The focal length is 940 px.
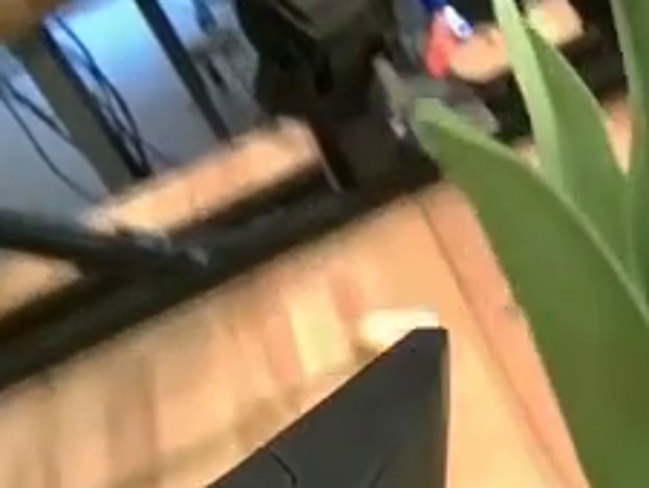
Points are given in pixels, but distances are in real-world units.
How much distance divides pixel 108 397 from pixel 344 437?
55.2 cm

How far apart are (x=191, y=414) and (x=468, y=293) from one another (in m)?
0.17

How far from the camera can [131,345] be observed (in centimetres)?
64.4

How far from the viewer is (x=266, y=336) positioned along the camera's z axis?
58.6 cm

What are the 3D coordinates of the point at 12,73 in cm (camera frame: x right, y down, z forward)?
(-50.3, -28.6, 169.5)

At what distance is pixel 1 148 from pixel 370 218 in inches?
55.67

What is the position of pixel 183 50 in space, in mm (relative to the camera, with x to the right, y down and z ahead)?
(-404, -581, 2945)

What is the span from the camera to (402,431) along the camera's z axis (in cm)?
7.8

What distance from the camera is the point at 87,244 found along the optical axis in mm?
614

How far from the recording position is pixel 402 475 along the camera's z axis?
7.7 centimetres

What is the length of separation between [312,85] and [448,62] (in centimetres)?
15.7

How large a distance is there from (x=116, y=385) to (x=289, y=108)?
200 mm

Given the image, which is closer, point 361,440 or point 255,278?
point 361,440

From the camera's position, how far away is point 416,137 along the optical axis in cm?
62.6

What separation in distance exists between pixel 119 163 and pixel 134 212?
3.284ft

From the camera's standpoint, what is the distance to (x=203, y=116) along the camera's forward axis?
112.66 inches

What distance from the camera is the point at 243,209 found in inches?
26.80

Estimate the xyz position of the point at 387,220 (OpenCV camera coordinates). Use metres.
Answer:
(0.044, -0.015, 0.621)

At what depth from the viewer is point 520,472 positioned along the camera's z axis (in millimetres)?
420
